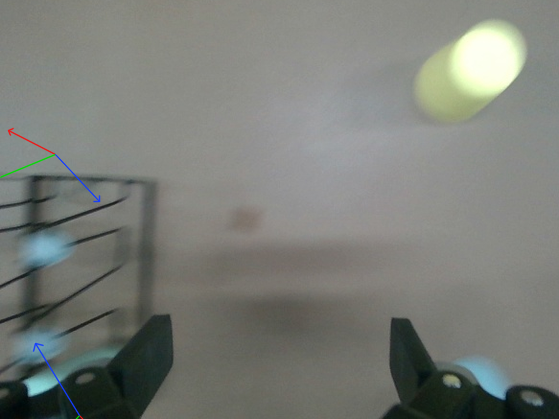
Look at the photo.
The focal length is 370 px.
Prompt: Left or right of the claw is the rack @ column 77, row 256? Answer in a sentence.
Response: With the gripper as reference, the rack @ column 77, row 256 sits to the left.

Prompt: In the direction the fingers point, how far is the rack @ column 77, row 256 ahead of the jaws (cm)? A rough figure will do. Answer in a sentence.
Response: Looking down the gripper's axis, the fingertips are behind the rack @ column 77, row 256 by 24 centimeters.

